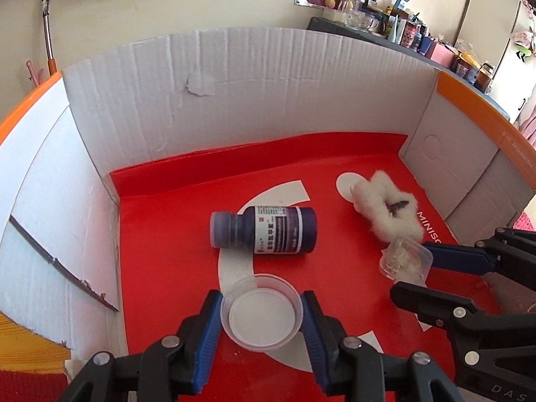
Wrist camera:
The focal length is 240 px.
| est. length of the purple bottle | 0.056 m |
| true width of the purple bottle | 0.026 m |
